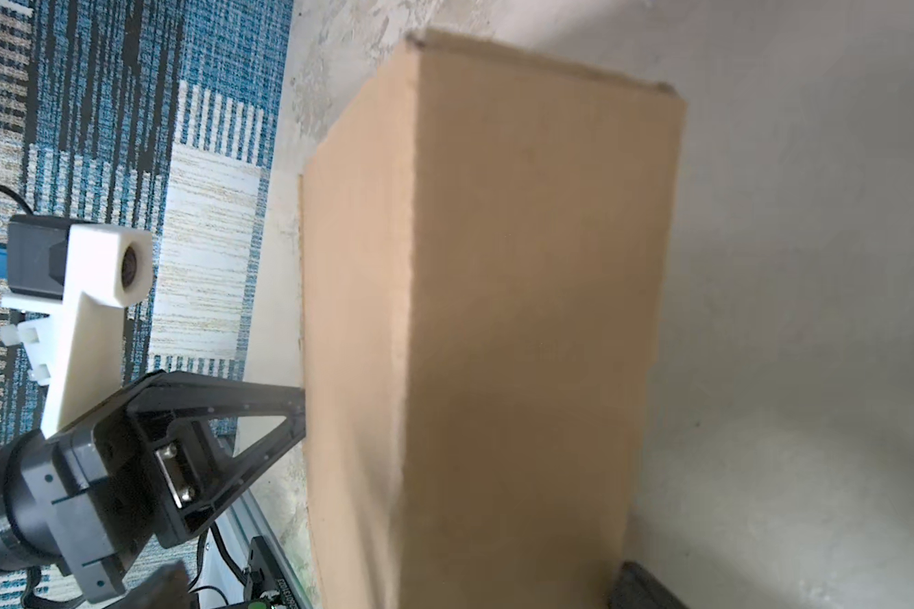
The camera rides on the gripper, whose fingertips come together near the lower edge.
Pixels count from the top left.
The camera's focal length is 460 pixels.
Seen from my wrist camera, is the brown corrugated cardboard box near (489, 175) above or below my line, and how far?
76 millimeters up
How far is it, along the gripper's heading, from the fingertips to the brown corrugated cardboard box?
~7 millimeters
Please report the left/right offset of the brown corrugated cardboard box from the gripper.
14 millimeters to the right
